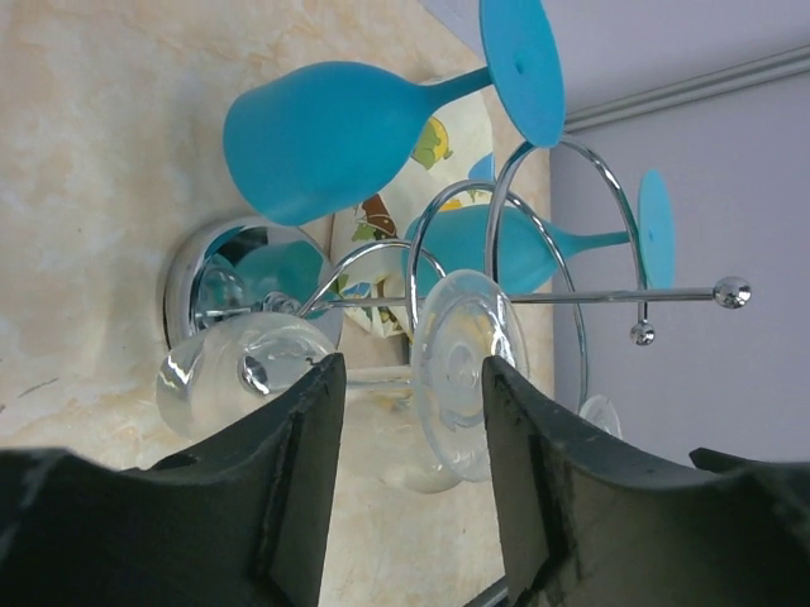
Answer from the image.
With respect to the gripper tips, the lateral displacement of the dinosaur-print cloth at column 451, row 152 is 36 millimetres right.
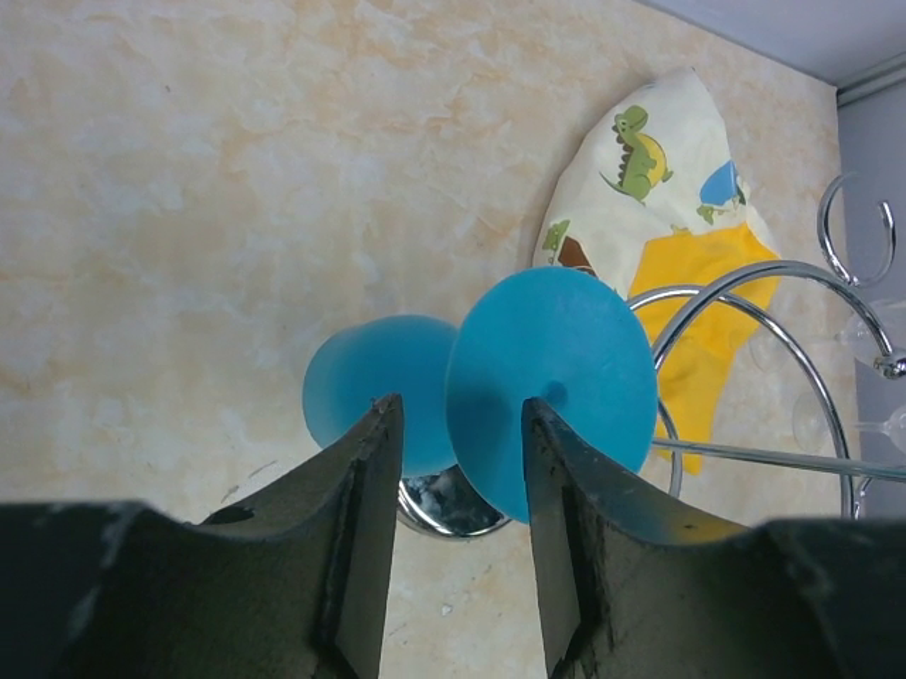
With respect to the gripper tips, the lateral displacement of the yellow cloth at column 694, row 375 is 197 millimetres right.
